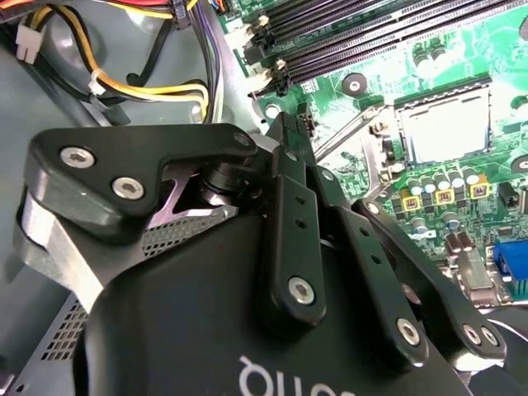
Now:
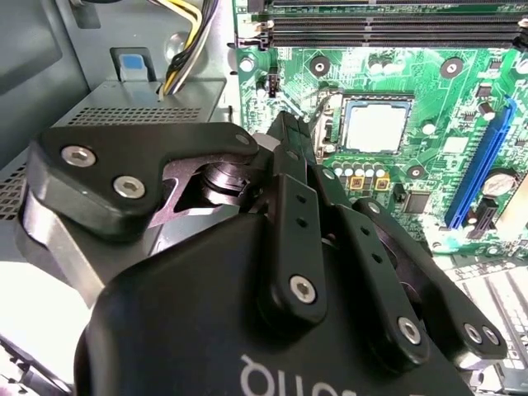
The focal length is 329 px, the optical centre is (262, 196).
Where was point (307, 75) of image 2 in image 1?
[343, 99]
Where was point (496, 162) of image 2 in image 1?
out of view
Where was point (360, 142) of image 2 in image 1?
[435, 153]
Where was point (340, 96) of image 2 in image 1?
[390, 109]
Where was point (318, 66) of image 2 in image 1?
[352, 85]
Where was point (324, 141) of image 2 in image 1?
[388, 162]
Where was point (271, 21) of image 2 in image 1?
[281, 61]
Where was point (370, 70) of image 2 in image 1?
[419, 69]
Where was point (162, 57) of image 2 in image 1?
hidden
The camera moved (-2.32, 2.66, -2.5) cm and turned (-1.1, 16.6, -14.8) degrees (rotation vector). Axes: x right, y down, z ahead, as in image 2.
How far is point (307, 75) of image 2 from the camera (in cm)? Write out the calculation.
In image 1: (343, 99)
Lens distortion: small
With the camera's turn undone = (343, 99) rotated by (1.1, -16.6, 14.8) degrees = (269, 107)
Disparity in x = 269 - 307 = -38 px
Pixels from centre = 269 - 262 = 7 px
Depth = (focal length × move right - pixels from centre × move ahead) / disparity = (329 × (-2.32) - 7 × (-2.5)) / (-38) = (-763.28 - (-17.5)) / (-38) = -745.78 / (-38) = 19.6 cm
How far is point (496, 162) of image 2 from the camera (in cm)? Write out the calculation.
In image 1: out of view, so can't triangulate
Depth ≈ 22.7 cm
